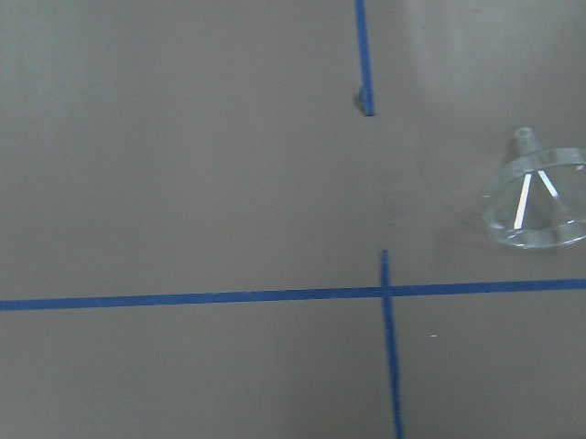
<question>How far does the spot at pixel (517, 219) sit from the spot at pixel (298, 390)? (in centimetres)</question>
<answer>26.6 centimetres.</answer>
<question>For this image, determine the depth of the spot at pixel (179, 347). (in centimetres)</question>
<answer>40.7 centimetres.</answer>
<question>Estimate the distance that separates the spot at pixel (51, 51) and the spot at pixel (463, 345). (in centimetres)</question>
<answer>51.4 centimetres.</answer>
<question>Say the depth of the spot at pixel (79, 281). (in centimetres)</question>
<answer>41.8 centimetres.</answer>
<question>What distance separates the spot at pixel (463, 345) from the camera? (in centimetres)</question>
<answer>39.8 centimetres.</answer>
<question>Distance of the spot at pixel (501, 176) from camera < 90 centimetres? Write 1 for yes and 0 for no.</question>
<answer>1</answer>
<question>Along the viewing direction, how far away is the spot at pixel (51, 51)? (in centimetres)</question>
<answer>45.1 centimetres.</answer>
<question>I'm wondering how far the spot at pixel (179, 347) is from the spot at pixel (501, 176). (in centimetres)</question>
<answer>35.4 centimetres.</answer>
